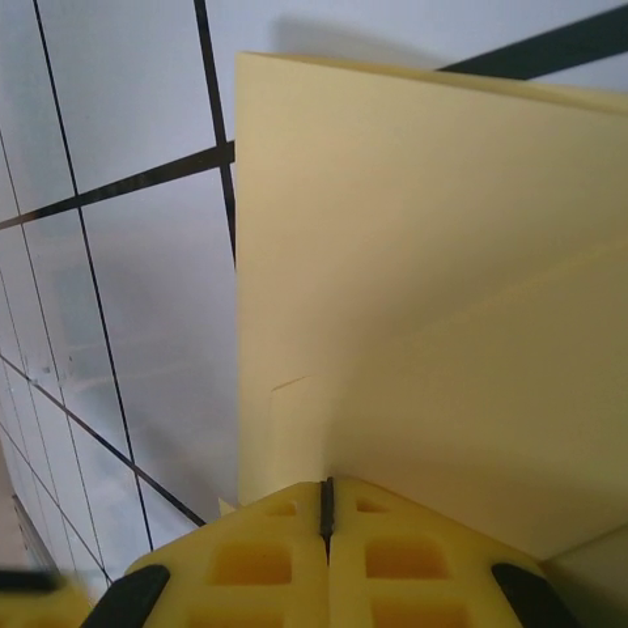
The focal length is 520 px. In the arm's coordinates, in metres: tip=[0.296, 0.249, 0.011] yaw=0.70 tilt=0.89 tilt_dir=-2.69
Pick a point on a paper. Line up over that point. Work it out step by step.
Paper: pixel (462, 262)
Where the gripper would land: (342, 503)
Error right in the picture ≈ 0.024 m
Error up in the picture ≈ 0.047 m
Picture right, in the arm's axes = (cos(yaw), sin(yaw)) = (cos(0.70), sin(0.70)) = (0.765, 0.644)
Picture up, in the arm's axes = (-sin(yaw), cos(yaw)) = (-0.644, 0.765)
Move = error right × picture right + error up × picture up = 0.024 × (0.765, 0.644) + 0.047 × (-0.644, 0.765) = (-0.012, 0.051) m
Goal = tip + move = (0.296, 0.249) + (-0.012, 0.051) = (0.284, 0.300) m
Length of the move = √((-0.012)² + 0.051²) = 0.052 m
Lined up to begin with (within 0.02 m)? 0.052 ≥ 0.02, so no
